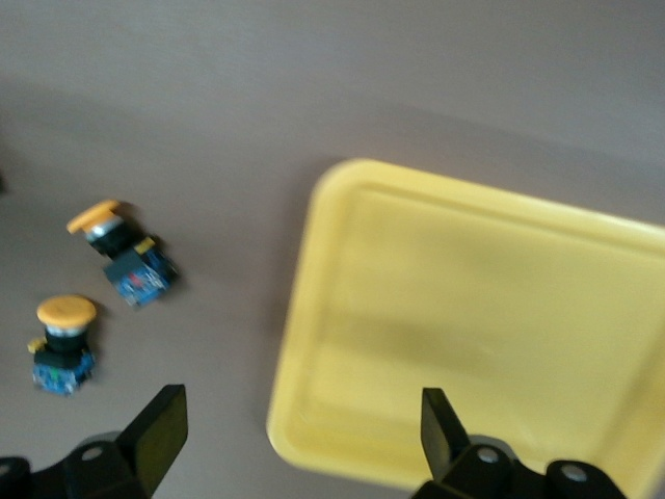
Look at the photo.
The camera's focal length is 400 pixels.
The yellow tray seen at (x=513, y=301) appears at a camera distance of 324 mm.
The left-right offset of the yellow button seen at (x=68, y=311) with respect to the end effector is 198 mm left.
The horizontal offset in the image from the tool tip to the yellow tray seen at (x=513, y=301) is 157 mm right.
